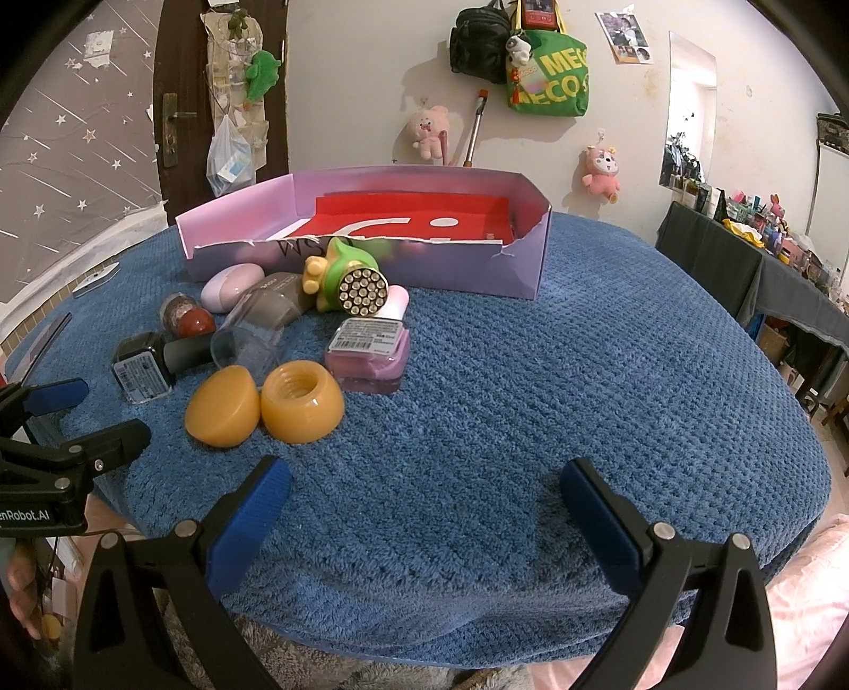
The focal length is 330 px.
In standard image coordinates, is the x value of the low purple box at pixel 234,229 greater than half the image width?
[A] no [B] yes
[A]
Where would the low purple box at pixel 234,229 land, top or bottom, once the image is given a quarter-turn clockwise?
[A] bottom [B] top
[B]
